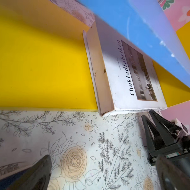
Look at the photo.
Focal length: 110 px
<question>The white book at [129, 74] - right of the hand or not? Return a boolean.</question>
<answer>true</answer>
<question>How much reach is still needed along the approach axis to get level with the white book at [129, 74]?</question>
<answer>165 mm</answer>
